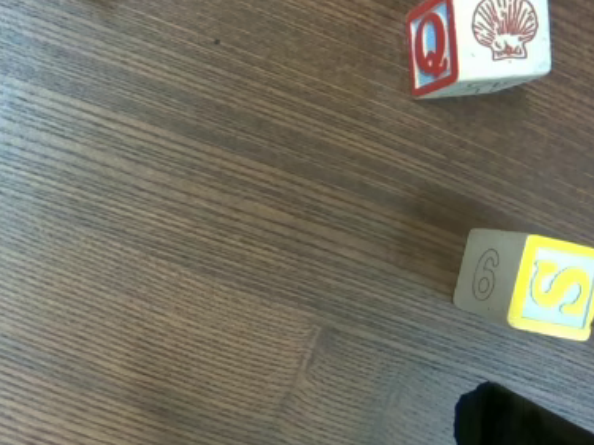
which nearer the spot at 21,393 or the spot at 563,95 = The spot at 21,393.
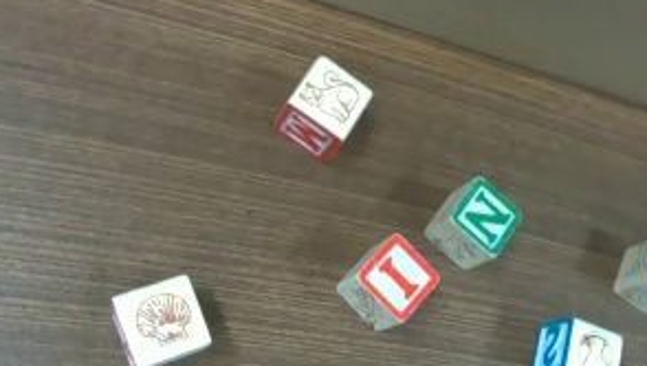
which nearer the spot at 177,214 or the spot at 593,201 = The spot at 177,214.
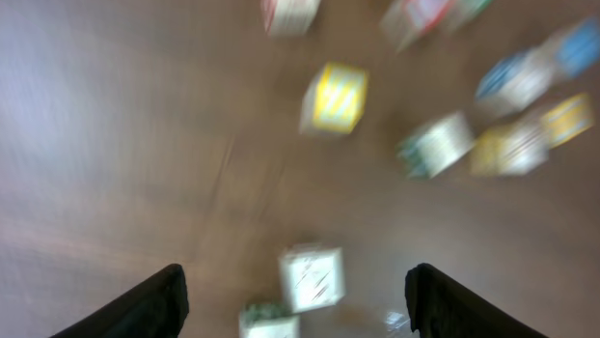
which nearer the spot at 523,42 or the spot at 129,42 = The spot at 129,42.
